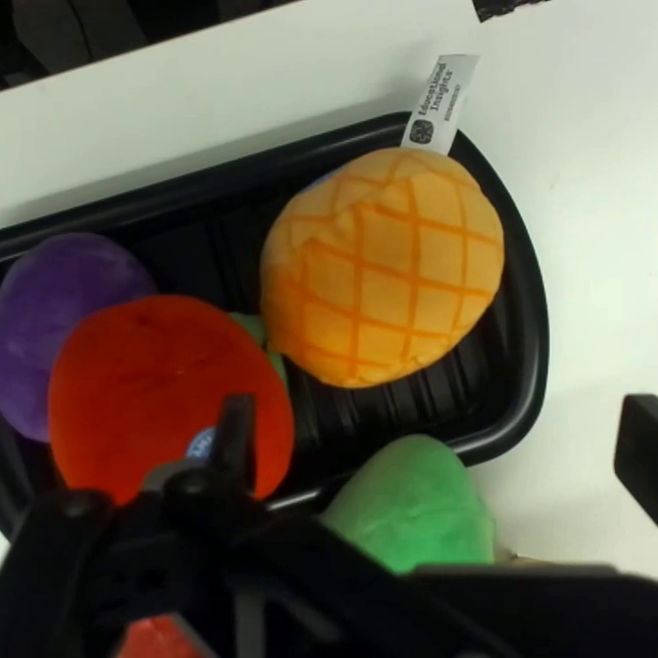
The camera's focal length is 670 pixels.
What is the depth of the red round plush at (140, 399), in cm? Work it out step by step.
Real size ≈ 7.3 cm
Edge pixels: (49, 403), (287, 393)
Apparent size = √((287 - 49)² + (403 - 393)²) = 238 px
Depth = focal length · real size / apparent size = 670 · 7.3 / 238 = 20.6 cm
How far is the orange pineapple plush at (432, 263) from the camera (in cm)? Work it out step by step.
Real size ≈ 7.2 cm
Edge pixels: (340, 167), (482, 316)
Apparent size = √((482 - 340)² + (316 - 167)²) = 206 px
Depth = focal length · real size / apparent size = 670 · 7.2 / 206 = 23.4 cm
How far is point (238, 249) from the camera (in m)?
0.301
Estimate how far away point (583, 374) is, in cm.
31.4
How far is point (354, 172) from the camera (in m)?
0.230
